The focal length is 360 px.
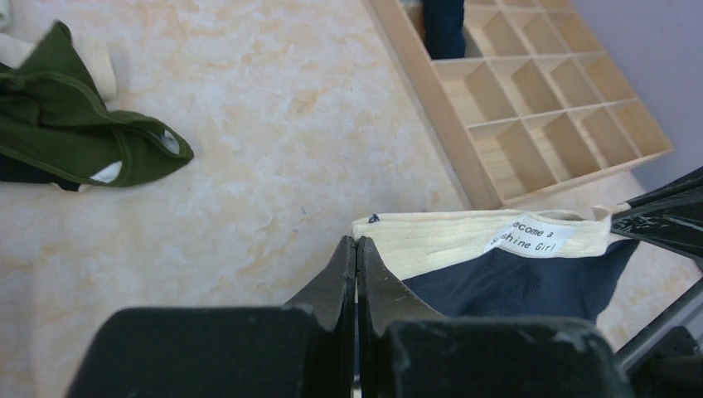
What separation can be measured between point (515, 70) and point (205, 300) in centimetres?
59.9

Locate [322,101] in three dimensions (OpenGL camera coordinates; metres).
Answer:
(-0.045, 0.127, -0.468)

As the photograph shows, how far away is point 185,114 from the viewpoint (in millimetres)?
396

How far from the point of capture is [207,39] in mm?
446

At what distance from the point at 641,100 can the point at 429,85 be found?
46.9 centimetres

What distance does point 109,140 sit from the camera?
325 millimetres

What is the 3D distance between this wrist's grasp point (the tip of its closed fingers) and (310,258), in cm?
23.9

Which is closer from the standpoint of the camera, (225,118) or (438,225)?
(438,225)

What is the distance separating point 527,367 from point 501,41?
0.722m

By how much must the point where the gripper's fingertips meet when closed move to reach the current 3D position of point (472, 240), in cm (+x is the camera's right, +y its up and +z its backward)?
(6.4, -0.4, -5.2)

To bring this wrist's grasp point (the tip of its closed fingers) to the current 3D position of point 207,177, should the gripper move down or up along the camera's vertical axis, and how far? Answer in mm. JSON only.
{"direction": "up", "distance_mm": 42}

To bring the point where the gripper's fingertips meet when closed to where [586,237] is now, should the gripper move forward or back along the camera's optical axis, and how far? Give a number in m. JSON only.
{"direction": "forward", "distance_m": 0.103}

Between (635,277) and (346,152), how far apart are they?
1.567ft

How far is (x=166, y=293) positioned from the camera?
0.320m

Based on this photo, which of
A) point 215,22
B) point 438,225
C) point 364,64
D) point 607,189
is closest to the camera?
point 438,225

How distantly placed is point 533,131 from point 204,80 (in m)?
0.503

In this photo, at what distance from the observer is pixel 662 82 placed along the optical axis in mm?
643

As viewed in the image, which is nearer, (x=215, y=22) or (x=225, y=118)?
(x=225, y=118)

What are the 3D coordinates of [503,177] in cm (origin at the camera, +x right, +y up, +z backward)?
(21.3, 3.1, -52.1)

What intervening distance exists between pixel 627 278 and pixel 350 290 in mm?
603

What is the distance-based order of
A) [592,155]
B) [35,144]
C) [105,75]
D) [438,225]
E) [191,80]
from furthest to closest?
[592,155] > [191,80] > [105,75] > [35,144] > [438,225]

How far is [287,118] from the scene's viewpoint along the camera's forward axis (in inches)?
17.28

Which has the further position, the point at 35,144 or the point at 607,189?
the point at 607,189

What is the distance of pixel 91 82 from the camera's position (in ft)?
1.103

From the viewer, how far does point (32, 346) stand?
0.903ft

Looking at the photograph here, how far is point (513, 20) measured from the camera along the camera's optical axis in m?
0.659

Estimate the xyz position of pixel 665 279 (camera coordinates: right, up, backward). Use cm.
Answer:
(48.5, -12.6, -55.7)
